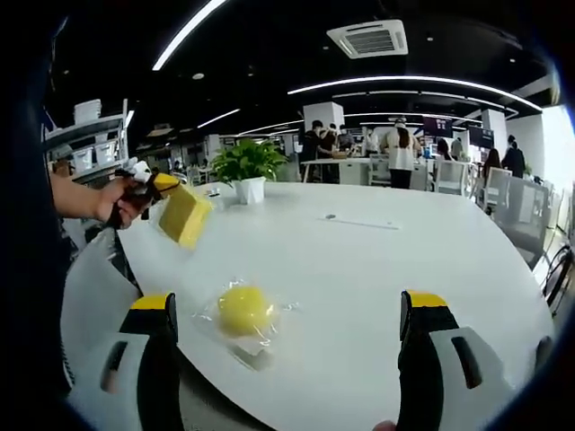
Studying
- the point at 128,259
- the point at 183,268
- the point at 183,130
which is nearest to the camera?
the point at 183,268

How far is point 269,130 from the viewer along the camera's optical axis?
5.789 metres

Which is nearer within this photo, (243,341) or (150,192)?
(243,341)

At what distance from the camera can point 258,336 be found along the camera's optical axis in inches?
8.75

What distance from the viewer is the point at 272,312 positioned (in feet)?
0.918

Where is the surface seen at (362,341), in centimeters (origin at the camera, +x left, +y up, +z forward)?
(-10.1, -17.9, 20.1)

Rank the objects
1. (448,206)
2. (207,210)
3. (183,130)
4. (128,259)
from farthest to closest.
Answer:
(183,130) → (448,206) → (128,259) → (207,210)

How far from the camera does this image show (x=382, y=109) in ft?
17.325

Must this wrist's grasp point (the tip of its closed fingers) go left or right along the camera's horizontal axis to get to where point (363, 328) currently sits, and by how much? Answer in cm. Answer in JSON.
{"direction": "right", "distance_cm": 9.8}

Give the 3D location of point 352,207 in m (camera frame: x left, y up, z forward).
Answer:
(-0.257, 0.015, 0.732)

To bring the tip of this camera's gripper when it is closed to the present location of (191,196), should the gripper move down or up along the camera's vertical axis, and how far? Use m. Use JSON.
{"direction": "up", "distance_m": 0.079}

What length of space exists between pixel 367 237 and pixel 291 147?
5926mm

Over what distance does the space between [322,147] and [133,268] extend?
4.142m

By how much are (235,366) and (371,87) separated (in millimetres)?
5489

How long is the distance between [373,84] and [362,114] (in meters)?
2.152

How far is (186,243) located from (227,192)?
3.556 feet

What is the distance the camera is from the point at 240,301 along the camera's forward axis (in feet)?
0.832

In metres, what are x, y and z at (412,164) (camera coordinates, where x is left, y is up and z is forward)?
(-1.747, 0.661, 2.197)

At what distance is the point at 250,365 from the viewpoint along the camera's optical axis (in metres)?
0.181

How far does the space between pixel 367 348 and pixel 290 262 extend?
10.32 inches

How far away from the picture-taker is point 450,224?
1.552 ft

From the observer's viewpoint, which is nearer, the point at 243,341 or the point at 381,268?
the point at 243,341

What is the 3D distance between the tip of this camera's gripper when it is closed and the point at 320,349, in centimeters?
15.2

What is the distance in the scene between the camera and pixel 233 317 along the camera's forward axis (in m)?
0.231

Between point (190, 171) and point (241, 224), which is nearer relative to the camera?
point (241, 224)

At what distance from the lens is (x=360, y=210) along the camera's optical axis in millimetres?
698

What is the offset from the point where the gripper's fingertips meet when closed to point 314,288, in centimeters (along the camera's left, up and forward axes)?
(-3.7, -8.7, 19.8)
